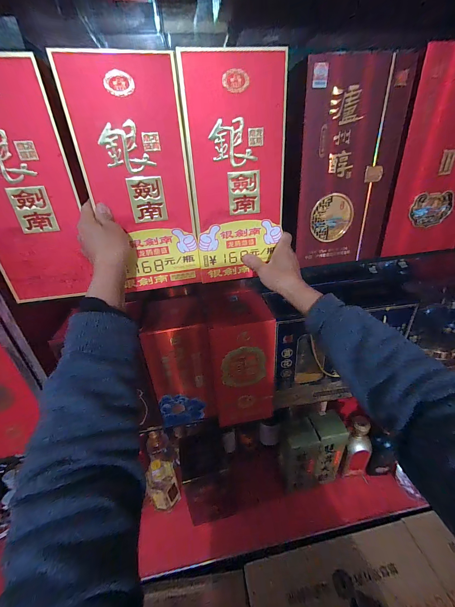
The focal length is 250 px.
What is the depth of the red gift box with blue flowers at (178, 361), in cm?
58.7
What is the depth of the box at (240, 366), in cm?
58.2
